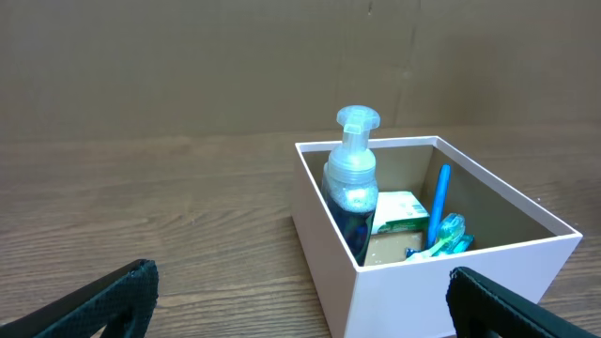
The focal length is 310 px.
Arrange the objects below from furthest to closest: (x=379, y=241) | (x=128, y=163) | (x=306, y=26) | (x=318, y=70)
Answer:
(x=318, y=70) > (x=306, y=26) > (x=128, y=163) > (x=379, y=241)

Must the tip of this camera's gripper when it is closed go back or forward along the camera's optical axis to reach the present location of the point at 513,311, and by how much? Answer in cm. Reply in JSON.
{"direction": "back", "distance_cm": 2.9}

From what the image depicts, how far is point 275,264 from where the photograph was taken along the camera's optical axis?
324 millimetres

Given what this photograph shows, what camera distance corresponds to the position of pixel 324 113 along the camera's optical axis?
0.63 meters

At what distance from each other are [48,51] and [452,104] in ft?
2.52

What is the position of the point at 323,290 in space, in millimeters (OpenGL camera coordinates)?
(20, -107, -271)

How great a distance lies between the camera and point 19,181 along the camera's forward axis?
0.43 m

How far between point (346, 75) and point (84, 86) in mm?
468

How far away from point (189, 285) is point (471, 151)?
554 mm

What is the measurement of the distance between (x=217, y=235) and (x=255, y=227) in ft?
0.15

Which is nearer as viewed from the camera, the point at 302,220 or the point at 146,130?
the point at 302,220

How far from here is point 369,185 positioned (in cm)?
26.5

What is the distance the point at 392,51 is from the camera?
59.3 cm

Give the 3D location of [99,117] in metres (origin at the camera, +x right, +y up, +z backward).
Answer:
(-0.361, 0.094, -0.541)

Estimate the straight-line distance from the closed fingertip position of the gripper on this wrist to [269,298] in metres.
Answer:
0.21

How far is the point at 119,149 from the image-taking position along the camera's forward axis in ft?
1.74

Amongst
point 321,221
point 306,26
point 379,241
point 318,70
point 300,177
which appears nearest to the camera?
point 321,221

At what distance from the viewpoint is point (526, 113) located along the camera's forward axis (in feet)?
2.44

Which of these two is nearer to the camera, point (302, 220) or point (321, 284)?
point (321, 284)

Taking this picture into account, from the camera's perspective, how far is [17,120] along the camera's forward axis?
517mm

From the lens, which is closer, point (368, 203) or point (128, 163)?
point (368, 203)

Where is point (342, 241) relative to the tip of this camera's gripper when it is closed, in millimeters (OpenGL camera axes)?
(30, -16, -117)

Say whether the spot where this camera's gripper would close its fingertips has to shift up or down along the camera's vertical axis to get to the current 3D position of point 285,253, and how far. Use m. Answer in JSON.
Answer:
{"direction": "down", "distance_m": 0.058}

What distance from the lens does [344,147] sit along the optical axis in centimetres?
26.7

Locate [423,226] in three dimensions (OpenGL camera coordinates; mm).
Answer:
(150, -70, -374)

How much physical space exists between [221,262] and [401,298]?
190 millimetres

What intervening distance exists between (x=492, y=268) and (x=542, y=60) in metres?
0.69
